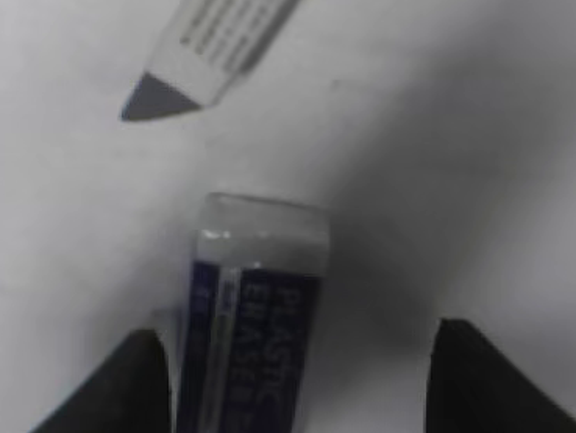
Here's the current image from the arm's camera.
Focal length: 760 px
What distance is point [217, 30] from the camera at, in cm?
9.4 cm.
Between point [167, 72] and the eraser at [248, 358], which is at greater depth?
The eraser at [248, 358].
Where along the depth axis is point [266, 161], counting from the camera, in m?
0.117 m.
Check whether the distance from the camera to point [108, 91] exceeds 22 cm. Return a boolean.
False
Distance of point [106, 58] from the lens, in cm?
11.1 cm.
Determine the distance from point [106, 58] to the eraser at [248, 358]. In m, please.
0.050 m.
